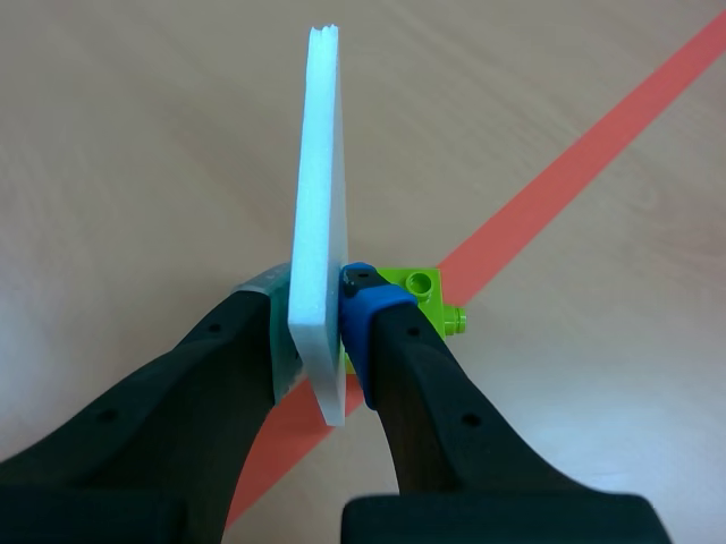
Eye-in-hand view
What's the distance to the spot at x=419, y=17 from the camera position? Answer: 285 mm.
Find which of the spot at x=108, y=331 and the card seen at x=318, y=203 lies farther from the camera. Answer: The spot at x=108, y=331.
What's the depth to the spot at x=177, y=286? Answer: 182 mm.
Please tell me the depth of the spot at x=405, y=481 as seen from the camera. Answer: 81 mm.
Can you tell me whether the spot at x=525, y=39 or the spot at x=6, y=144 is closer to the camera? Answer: The spot at x=6, y=144.
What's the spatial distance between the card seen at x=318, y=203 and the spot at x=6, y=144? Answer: 214 mm.
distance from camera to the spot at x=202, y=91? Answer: 238 mm.
